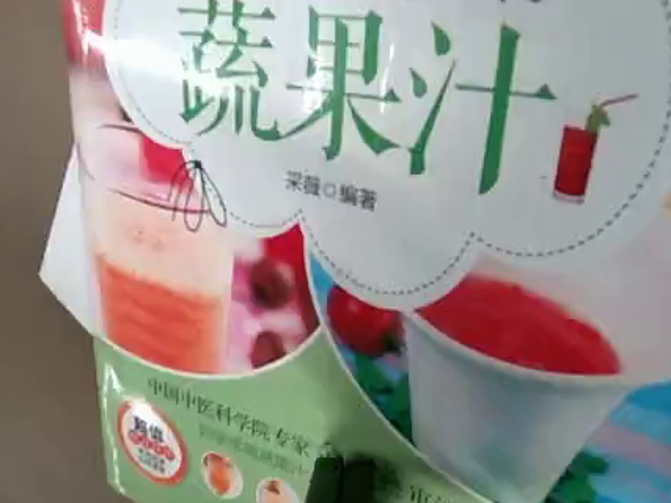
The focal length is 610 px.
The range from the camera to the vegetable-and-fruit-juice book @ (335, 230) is 13.1 cm.
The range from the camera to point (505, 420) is 12.4 cm.
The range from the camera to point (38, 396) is 32.7 cm.
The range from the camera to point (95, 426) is 30.4 cm.
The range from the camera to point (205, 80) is 13.8 cm.
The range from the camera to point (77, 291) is 19.5 cm.
